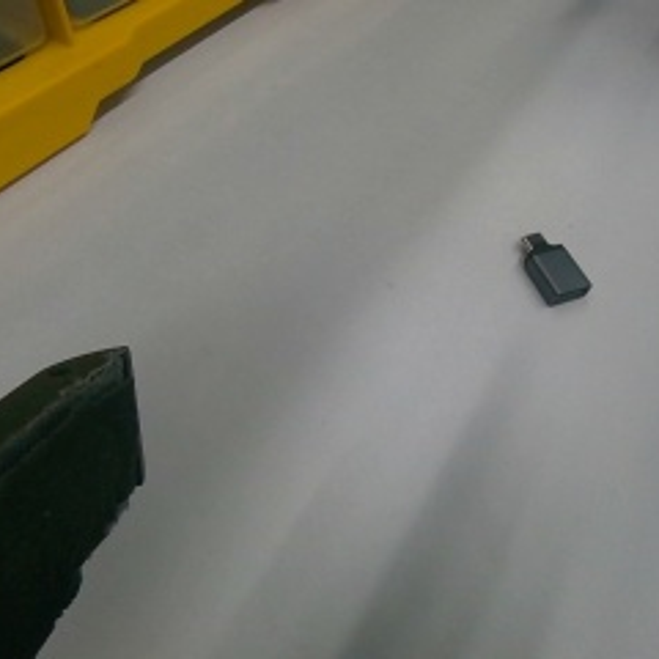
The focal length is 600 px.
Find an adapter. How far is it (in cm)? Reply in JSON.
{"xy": [553, 270], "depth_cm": 19.0}
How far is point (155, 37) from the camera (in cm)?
21.7
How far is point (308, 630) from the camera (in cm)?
13.0
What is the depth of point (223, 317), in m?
0.17
